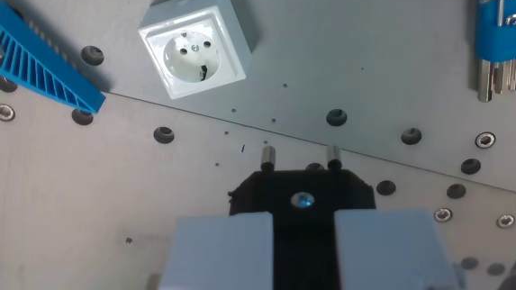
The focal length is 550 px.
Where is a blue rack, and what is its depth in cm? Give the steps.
Location: (31, 64)
Edge pixels: (21, 85), (53, 51)
Size in the image = sqrt((53 - 21)^2 + (85 - 51)^2) = 47 px
True size: about 3.4 cm
Distance from the camera = focal length * true size / size in the image = 550 * 3.4 / 47 = 39.8 cm
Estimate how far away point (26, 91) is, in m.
0.459
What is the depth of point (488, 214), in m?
0.517
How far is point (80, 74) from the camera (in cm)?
44.8
